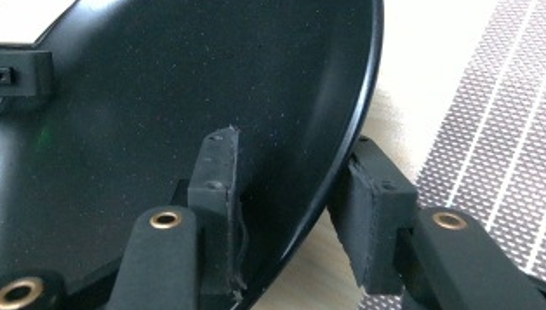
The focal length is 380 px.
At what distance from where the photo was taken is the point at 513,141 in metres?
0.132

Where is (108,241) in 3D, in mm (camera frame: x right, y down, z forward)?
(-69, 36, 157)

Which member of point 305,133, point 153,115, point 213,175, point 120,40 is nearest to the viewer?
point 213,175

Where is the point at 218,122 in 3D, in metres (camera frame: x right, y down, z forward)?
(-0.024, -0.014, 0.162)

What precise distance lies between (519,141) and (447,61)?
4.2cm

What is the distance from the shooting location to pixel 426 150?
0.143 meters

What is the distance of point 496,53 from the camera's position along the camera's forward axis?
14.6 cm

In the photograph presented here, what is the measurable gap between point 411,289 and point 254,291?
0.105 feet

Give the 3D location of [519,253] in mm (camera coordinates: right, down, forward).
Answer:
(74, 29, 119)

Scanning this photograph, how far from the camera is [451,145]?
5.52 inches

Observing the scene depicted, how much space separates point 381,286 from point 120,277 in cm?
5.1

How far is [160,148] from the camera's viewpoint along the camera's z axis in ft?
0.559

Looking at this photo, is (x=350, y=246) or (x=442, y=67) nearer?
(x=350, y=246)

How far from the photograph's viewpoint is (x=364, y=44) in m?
0.093

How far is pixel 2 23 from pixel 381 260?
1.487 ft

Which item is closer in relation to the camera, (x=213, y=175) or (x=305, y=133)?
(x=213, y=175)

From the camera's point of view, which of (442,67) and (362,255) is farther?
(442,67)

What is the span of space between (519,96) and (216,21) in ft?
0.436

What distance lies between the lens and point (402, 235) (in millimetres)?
75

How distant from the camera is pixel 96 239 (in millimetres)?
161

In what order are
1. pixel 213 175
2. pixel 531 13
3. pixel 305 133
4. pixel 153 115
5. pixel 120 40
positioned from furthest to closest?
pixel 120 40, pixel 153 115, pixel 531 13, pixel 305 133, pixel 213 175

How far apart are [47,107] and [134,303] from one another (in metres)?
0.189

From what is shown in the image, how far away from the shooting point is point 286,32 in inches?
5.95
